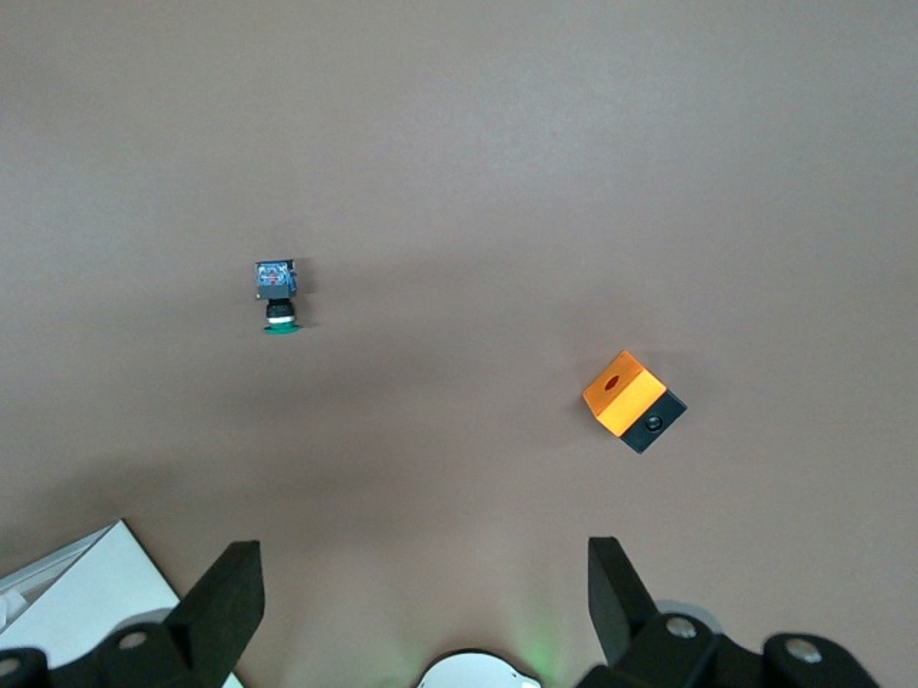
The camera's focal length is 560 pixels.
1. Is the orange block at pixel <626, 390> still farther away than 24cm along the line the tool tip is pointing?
yes
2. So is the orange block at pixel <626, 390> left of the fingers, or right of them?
right
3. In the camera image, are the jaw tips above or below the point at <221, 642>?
above
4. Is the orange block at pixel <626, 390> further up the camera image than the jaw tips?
yes
